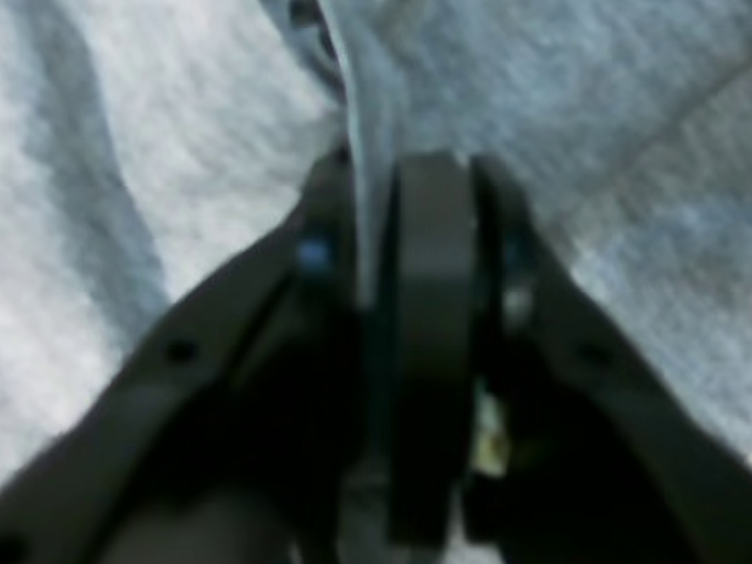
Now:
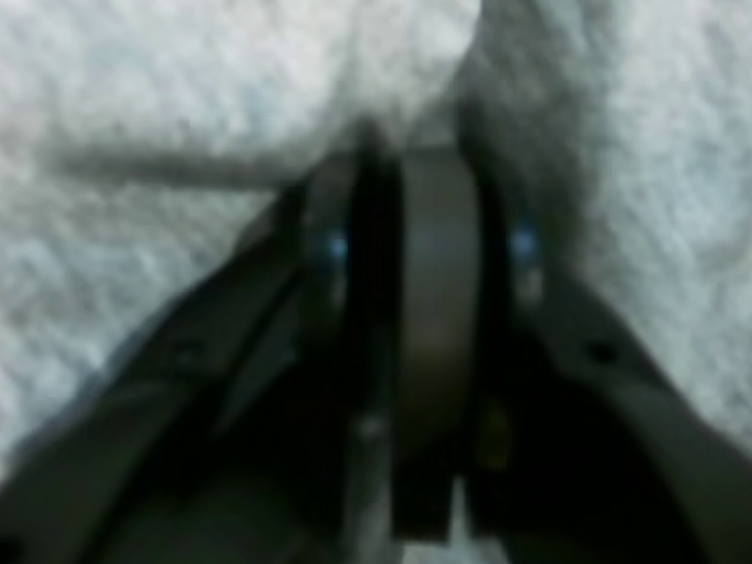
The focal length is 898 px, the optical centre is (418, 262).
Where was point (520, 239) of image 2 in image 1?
on the gripper
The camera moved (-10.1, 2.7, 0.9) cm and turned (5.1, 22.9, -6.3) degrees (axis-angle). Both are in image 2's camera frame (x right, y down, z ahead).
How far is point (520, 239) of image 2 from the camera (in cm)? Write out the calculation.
In image 1: it moves with the camera, so can't triangulate
Depth by eye ~ 9.6 cm
